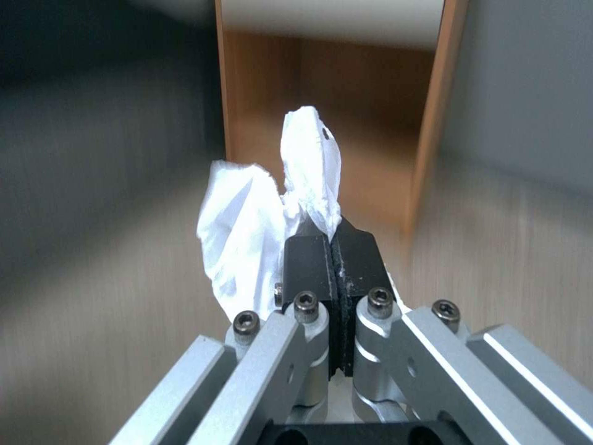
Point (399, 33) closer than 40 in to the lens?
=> Yes.
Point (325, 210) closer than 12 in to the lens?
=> Yes.
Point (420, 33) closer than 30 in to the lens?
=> Yes.
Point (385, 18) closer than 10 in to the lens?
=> No.
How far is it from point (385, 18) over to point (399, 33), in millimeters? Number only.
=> 26
